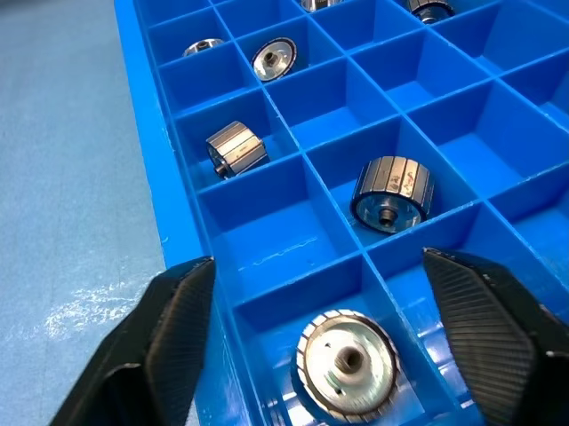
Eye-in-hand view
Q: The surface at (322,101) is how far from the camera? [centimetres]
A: 21.7 cm from the camera.
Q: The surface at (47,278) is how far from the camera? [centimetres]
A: 21.2 cm from the camera.
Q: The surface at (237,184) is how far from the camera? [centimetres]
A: 16.6 cm from the camera.
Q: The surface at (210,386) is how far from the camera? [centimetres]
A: 9.4 cm from the camera.
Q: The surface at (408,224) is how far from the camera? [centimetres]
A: 15.6 cm from the camera.
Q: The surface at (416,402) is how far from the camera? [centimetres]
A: 12.8 cm from the camera.
